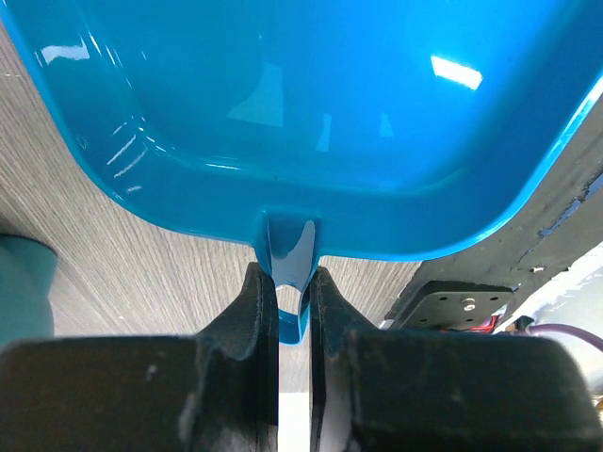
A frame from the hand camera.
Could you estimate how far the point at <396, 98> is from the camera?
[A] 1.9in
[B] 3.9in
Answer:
[B] 3.9in
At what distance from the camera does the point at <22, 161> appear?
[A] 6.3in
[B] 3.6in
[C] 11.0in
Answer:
[A] 6.3in
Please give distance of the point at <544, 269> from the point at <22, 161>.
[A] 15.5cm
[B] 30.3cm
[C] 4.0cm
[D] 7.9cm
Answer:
[B] 30.3cm
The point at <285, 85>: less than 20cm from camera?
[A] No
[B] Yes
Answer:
[B] Yes
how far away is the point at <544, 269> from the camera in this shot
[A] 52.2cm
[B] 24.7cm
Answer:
[B] 24.7cm
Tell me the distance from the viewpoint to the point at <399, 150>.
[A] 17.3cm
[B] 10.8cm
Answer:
[B] 10.8cm
